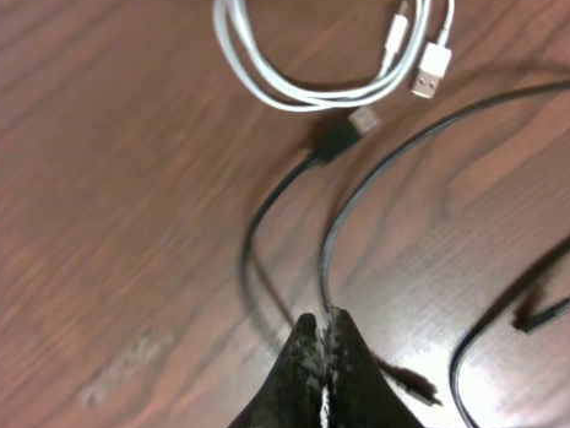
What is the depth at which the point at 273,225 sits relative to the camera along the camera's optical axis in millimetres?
240

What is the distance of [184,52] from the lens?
0.224m

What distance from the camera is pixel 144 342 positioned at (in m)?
0.266

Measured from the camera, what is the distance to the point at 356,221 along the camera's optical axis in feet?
0.770

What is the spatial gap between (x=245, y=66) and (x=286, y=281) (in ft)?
0.420

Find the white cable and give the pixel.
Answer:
[318, 53]

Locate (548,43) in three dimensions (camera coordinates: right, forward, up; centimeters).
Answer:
(14.3, 20.3, 9.2)

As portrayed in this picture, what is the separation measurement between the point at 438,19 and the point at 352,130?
74 mm

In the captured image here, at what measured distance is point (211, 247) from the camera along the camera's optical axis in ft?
0.810

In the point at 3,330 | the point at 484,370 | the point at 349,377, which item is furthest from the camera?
the point at 3,330

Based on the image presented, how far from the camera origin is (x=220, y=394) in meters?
0.269

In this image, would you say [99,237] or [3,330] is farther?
[3,330]

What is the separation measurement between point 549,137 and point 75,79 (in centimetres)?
27.2

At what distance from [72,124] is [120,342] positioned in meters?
0.140

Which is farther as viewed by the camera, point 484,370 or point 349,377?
point 484,370

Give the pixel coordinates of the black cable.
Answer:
[475,109]

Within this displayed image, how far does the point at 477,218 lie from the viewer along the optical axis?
0.227 meters

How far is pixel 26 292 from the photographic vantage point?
26.6cm

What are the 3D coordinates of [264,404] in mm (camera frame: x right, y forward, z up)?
(-3, 59, -28)
